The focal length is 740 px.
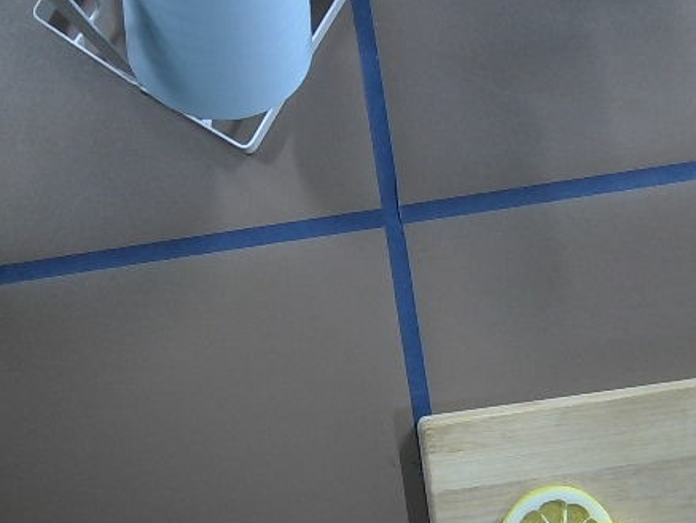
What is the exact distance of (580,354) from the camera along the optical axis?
0.383 metres

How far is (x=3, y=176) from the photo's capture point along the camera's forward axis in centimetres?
39.6

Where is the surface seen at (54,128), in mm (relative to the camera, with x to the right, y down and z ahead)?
(-155, -70, 397)

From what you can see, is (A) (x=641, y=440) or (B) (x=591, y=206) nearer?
(A) (x=641, y=440)

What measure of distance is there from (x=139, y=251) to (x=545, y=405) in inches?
8.83

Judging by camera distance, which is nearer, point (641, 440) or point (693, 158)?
point (641, 440)

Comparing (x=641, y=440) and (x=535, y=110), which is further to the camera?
(x=535, y=110)

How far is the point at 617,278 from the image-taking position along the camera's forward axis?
15.22 inches

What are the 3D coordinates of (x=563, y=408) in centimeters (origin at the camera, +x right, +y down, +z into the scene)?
(10.8, 7.4, 36.7)

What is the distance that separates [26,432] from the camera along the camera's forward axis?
0.384 m

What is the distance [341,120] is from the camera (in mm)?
396

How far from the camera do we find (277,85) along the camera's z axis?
29.4 cm

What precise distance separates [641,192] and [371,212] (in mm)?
142

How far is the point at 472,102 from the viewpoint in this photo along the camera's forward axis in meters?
0.395

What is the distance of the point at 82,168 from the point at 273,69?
0.518 ft

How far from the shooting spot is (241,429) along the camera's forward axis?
383 mm

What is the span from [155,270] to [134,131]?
0.243 feet

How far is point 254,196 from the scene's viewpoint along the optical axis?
1.289 feet

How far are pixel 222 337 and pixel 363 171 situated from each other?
11.4cm

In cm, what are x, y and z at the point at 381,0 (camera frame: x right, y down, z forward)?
(1.8, -13.8, 40.1)

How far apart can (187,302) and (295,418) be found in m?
0.083
